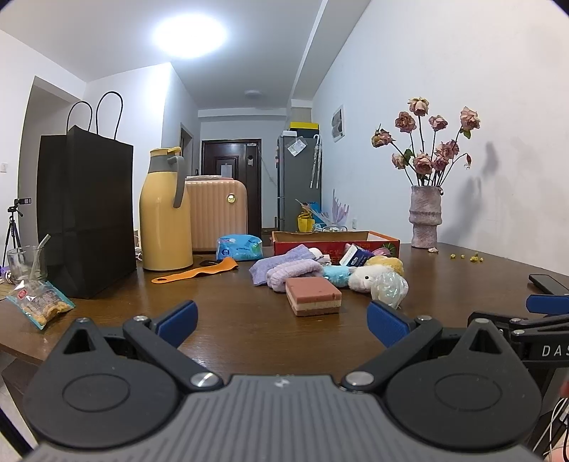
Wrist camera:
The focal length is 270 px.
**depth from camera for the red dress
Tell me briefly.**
I can't spot any red dress.

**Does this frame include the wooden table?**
yes

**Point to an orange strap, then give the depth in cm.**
(x=195, y=272), 60.5 centimeters

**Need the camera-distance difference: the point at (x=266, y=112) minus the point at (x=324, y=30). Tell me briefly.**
by 272.6 centimeters

